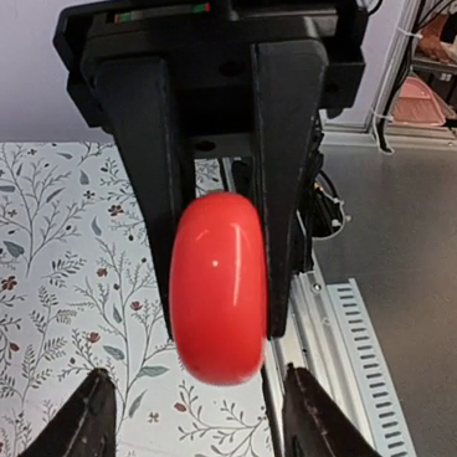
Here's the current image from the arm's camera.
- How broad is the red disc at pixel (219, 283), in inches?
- My estimate is 0.8 inches.
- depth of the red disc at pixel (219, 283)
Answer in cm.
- 8.5 centimetres, roughly.
